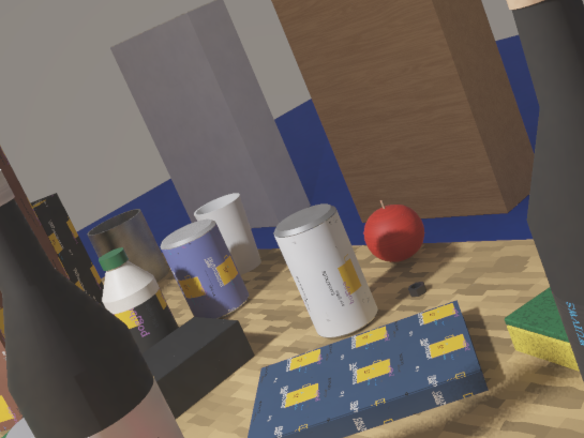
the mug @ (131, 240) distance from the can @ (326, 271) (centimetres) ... 53
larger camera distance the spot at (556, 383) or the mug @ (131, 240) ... mug @ (131, 240)
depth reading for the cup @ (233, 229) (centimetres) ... 110
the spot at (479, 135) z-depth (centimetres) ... 260
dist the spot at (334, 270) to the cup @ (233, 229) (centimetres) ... 34
